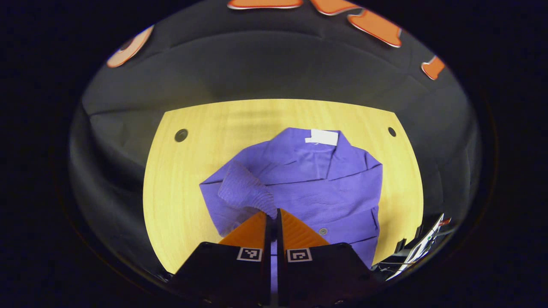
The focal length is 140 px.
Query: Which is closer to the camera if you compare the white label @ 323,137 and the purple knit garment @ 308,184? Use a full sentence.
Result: Comparing how far the white label @ 323,137 and the purple knit garment @ 308,184 are from the camera, the nearer is the purple knit garment.
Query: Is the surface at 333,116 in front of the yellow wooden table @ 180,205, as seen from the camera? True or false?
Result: False
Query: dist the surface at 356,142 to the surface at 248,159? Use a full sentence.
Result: As the crow flies, the surface at 356,142 to the surface at 248,159 is 37.3 centimetres.
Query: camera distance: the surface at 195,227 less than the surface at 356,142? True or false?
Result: True
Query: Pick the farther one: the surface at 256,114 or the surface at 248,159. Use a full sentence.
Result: Ranking the surface at 256,114 and the surface at 248,159 by depth, the farther comes out as the surface at 256,114.
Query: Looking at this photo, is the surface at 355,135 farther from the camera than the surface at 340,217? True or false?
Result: True
